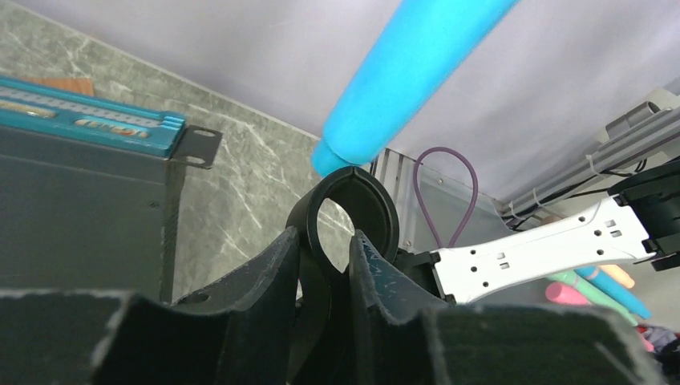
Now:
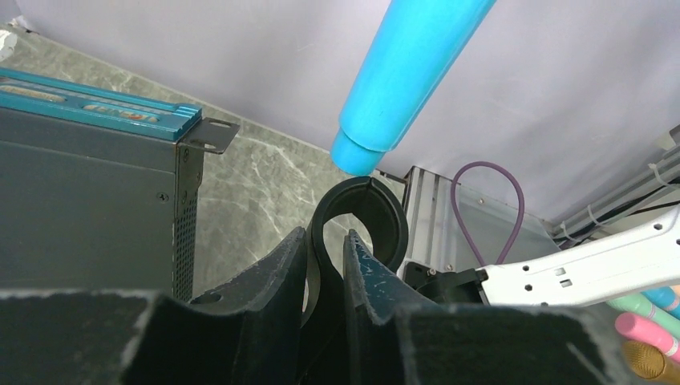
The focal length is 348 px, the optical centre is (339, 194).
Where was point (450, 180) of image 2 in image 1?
[413, 160]
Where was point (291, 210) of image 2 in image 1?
[261, 188]
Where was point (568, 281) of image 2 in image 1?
[507, 264]
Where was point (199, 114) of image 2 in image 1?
[184, 124]
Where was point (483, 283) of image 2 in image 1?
[436, 264]
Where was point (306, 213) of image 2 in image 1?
[276, 192]
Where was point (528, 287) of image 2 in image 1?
[474, 268]
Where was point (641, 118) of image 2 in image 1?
[583, 113]
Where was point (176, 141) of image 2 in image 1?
[167, 157]
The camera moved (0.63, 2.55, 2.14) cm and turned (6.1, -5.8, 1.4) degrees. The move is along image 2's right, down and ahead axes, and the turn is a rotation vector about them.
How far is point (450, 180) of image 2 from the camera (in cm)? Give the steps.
In image 1: (413, 160)
Lens distortion: small
Without the rotation = (413, 160) rotated by (-6.1, 5.8, -1.4) degrees = (450, 194)
Disparity in y = 194 - 180 = 14 px
Pixels from centre = 194 - 194 = 0 px
Depth = (focal length · move down - pixels from centre · move ahead) / disparity = (348 · 2.55 - 0 · 2.14) / 14 = (887.4 - 0) / 14 = 887.4 / 14 = 63.4 cm
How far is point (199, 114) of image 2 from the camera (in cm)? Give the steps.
In image 1: (184, 124)
Lens distortion: small
Without the rotation = (184, 124) rotated by (-6.1, 5.8, -1.4) degrees = (225, 167)
Disparity in y = 167 - 114 = 53 px
Pixels from centre = 167 - 194 = -27 px
Depth = (focal length · move down - pixels from centre · move ahead) / disparity = (348 · 2.55 - (-27) · 2.14) / 53 = (887.4 - (-57.78)) / 53 = 945.18 / 53 = 17.8 cm
